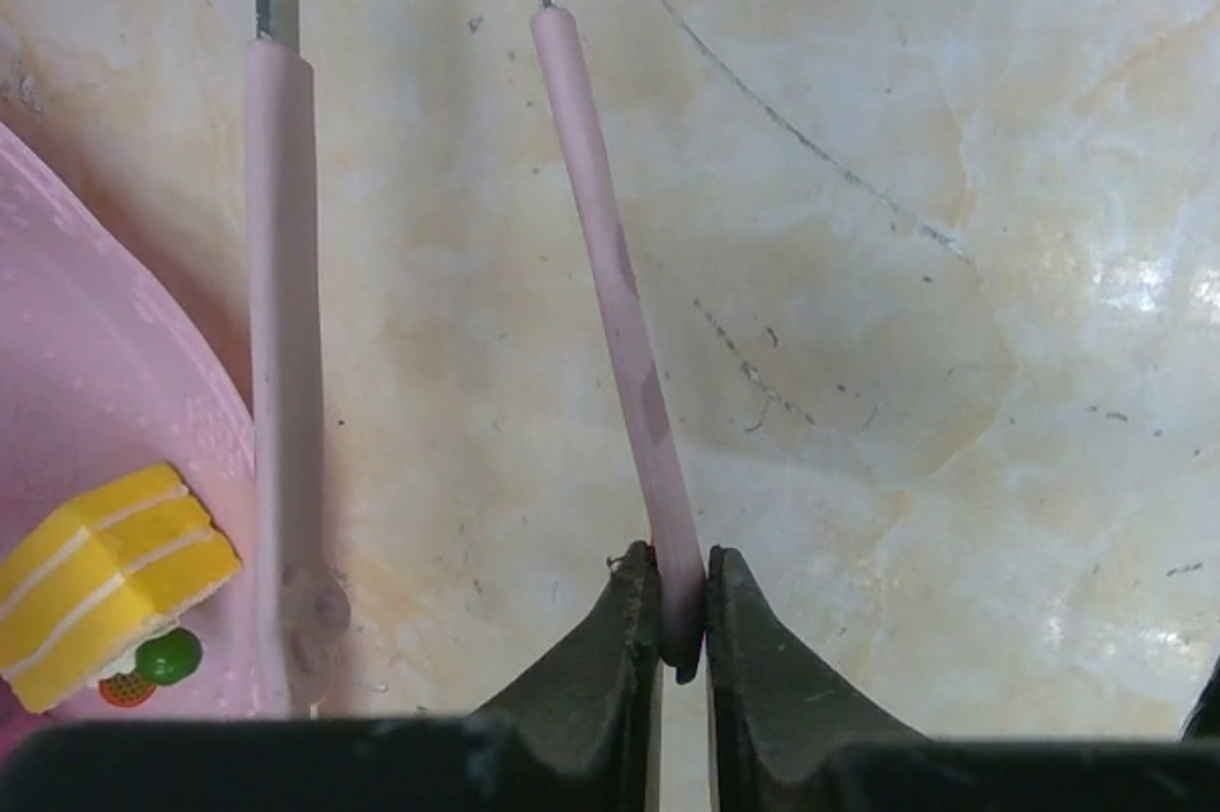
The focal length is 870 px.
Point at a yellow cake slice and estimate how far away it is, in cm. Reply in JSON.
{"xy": [124, 559], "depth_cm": 18.9}
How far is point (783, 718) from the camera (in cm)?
7.9
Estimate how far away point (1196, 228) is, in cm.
13.6
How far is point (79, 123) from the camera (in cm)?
18.9
